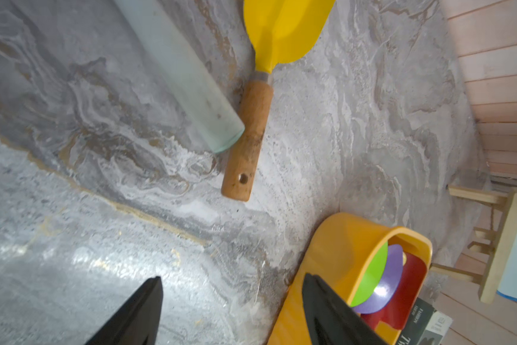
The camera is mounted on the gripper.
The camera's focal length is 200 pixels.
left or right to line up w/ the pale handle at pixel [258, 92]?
right
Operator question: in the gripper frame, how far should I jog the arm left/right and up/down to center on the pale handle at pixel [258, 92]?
right: 2 centimetres, up: 7 centimetres
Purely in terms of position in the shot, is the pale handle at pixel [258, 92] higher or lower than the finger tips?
higher
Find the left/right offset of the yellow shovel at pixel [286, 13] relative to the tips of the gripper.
right: 4 centimetres
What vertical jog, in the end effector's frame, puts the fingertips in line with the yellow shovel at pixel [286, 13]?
up: 12 centimetres
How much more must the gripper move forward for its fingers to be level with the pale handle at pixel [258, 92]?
approximately 8 centimetres
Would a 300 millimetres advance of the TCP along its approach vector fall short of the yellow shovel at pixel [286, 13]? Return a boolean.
false
